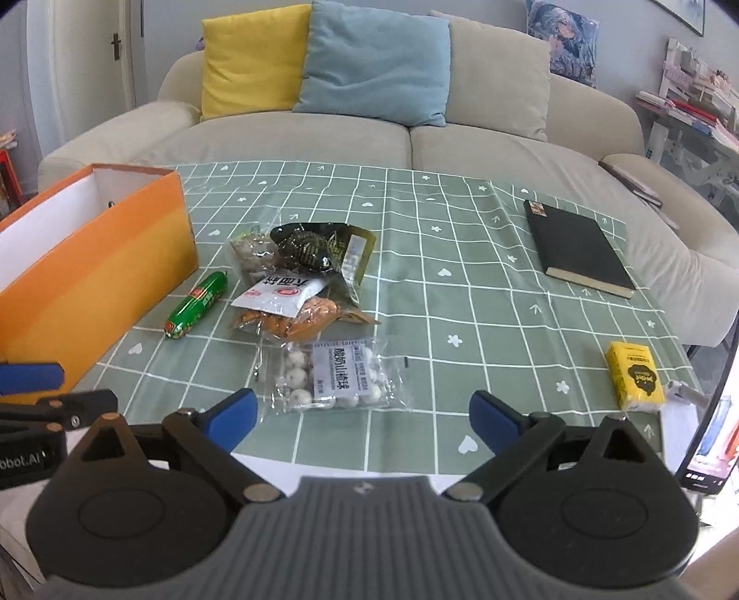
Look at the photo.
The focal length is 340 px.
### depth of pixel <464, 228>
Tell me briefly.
It's roughly 17.3in from the lens.

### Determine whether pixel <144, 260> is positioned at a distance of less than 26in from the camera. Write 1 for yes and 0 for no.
1

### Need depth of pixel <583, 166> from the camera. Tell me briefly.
Close to 28.8in.

